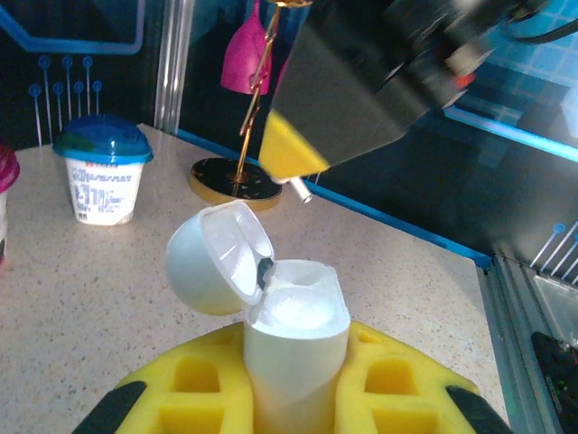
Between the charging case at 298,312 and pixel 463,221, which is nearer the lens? Closer: the charging case at 298,312
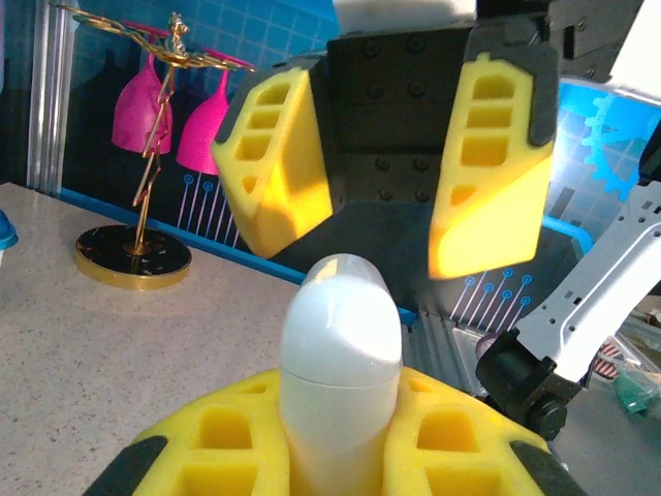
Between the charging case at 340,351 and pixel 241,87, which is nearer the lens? Closer: the charging case at 340,351
